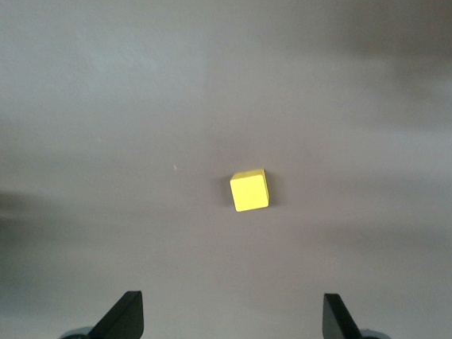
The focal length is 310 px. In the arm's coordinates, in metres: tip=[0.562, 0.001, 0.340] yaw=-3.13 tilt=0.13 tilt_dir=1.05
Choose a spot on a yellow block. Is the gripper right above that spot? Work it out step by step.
Yellow block: pixel (250, 190)
Going straight down, the gripper lands at: (259, 184)
Error right in the image ≈ -0.013 m
Error up in the image ≈ -0.009 m
Image right, in the arm's axes = (cos(yaw), sin(yaw)) = (cos(-3.13), sin(-3.13)) = (-1.000, -0.012)
Image up, in the arm's axes = (-sin(yaw), cos(yaw)) = (0.012, -1.000)
Move = error right * image right + error up * image up = -0.013 * (-1.000, -0.012) + (-0.009) * (0.012, -1.000) = (0.013, 0.009) m
Goal = tip + move = (0.562, 0.001) + (0.013, 0.009) = (0.575, 0.010) m
Length of the move = sqrt(0.013^2 + 0.009^2) = 0.016 m
Lined up (within 0.02 m)? 0.016 < 0.02, so yes
